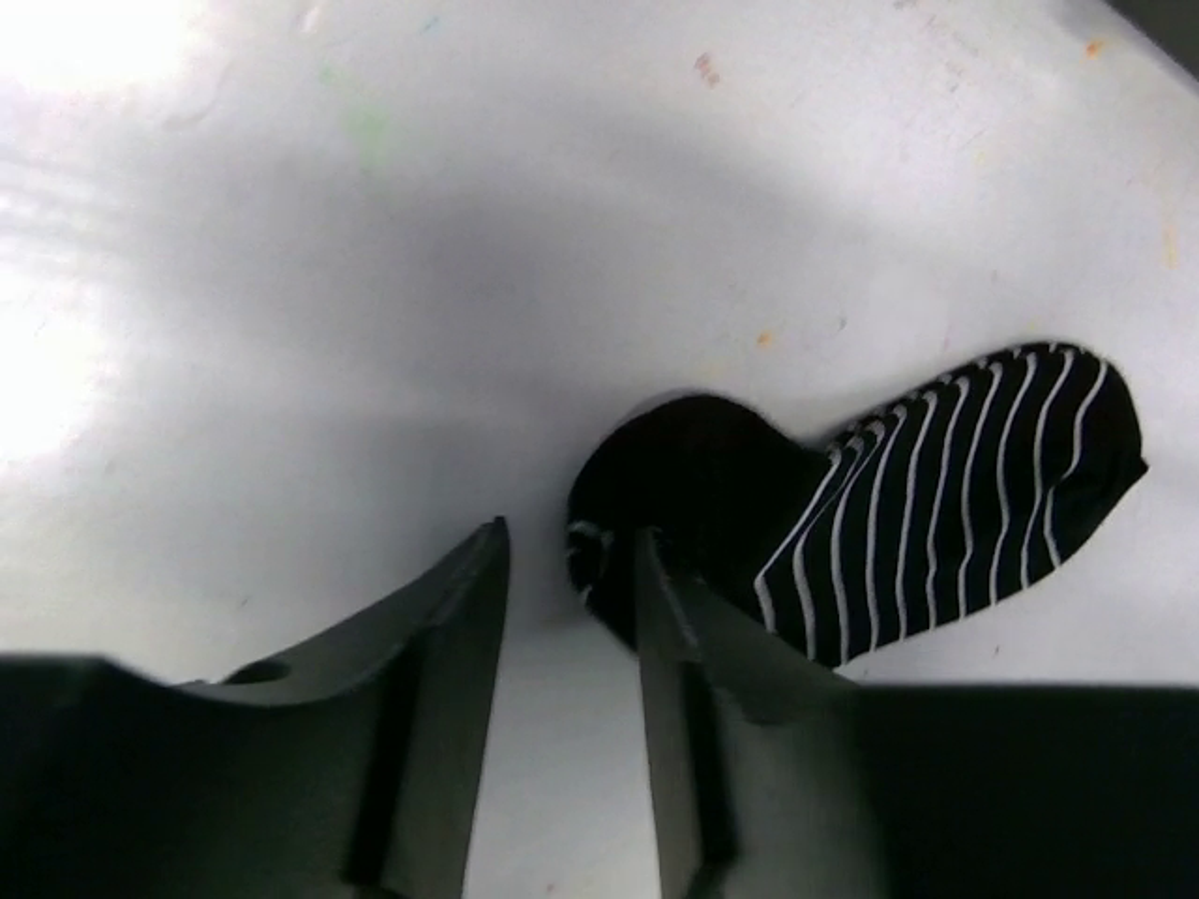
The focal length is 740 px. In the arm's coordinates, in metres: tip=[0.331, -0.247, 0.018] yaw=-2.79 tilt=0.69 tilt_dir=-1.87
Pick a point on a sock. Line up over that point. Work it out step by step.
Sock: at (956, 495)
Going straight down, the gripper lands at: (550, 523)
Gap right in the image ≈ 0.114 m
Gap up in the image ≈ -0.010 m (as if seen from straight overhead; perspective puts the point's pixel above the landing spot)
Image right, in the arm's axes = (cos(yaw), sin(yaw)) = (cos(-2.79), sin(-2.79)) = (-0.939, -0.344)
Image up, in the arm's axes = (-sin(yaw), cos(yaw)) = (0.344, -0.939)
Move = gap right * image right + gap up * image up = 0.114 * (-0.939, -0.344) + (-0.010) * (0.344, -0.939) = (-0.110, -0.030) m
Goal = tip + move = (0.331, -0.247) + (-0.110, -0.030) = (0.221, -0.277) m
Distance to move = sqrt((-0.110)^2 + (-0.030)^2) = 0.114 m
Lined up before the move (within 0.02 m)? 0.114 >= 0.02, so no
